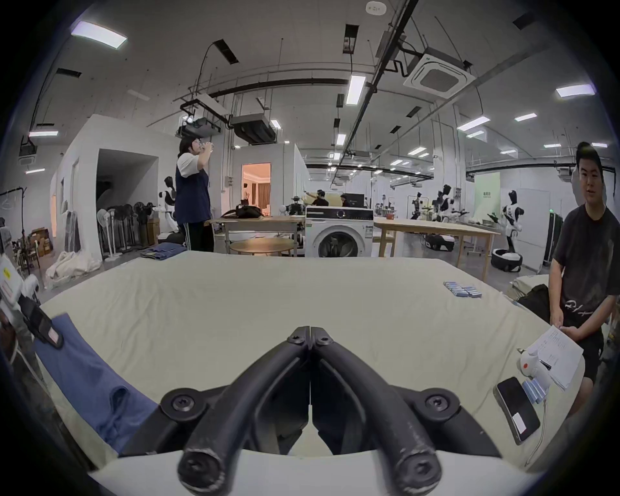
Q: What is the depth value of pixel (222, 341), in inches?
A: 13.7 inches.
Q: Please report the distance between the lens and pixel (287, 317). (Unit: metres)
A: 0.465 metres.
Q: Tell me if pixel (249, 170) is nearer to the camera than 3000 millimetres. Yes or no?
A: No.
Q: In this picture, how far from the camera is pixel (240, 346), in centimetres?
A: 34.1 centimetres.
